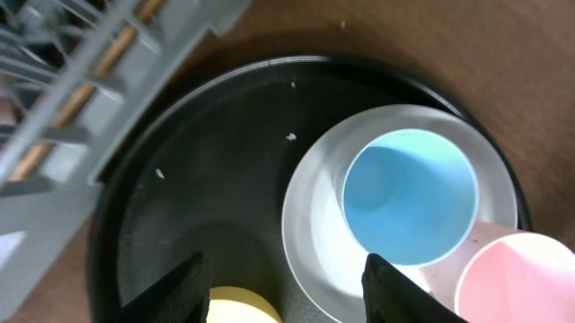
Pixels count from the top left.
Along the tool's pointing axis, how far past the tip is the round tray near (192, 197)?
14.0 centimetres
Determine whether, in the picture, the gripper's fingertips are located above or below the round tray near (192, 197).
below
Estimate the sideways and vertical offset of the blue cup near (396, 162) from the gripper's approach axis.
right: 9.1 centimetres, down: 3.0 centimetres
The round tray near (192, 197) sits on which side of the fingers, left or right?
left
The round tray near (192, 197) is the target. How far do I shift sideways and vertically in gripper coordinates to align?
left: 7.9 centimetres, down: 6.1 centimetres
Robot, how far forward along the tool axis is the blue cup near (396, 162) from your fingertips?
14.6 centimetres
